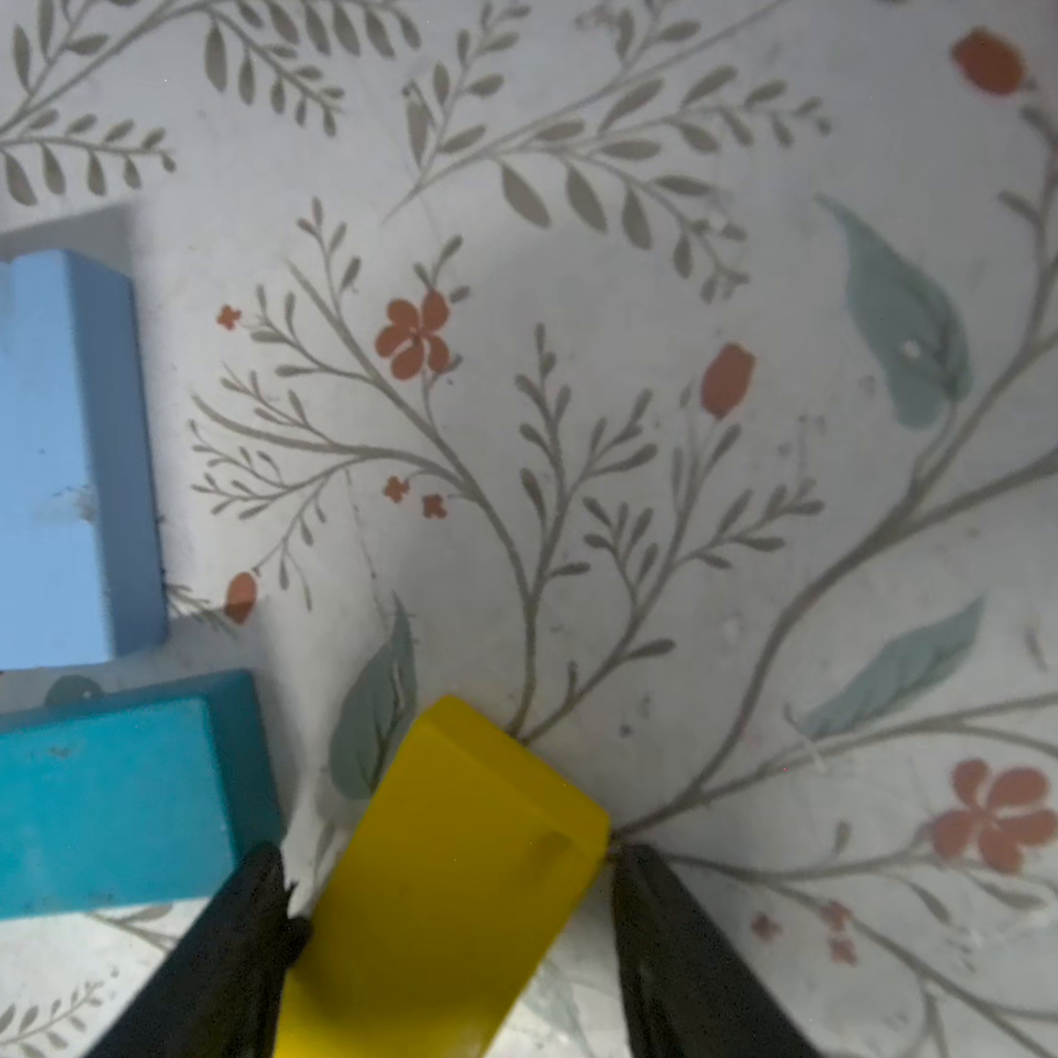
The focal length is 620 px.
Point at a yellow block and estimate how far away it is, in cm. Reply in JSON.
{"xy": [470, 863], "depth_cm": 8.3}
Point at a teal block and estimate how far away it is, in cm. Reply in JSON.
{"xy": [109, 801], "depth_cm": 9.8}
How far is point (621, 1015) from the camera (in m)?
0.099
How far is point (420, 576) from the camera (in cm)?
10.2
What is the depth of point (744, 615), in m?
0.093
